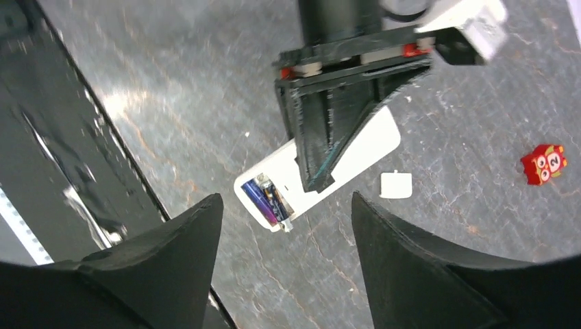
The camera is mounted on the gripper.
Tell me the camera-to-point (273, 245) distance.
14.7 inches

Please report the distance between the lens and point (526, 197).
19.2 inches

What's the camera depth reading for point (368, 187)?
16.0 inches

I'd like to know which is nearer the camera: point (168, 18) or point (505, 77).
point (168, 18)

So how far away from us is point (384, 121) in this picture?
9.0 inches

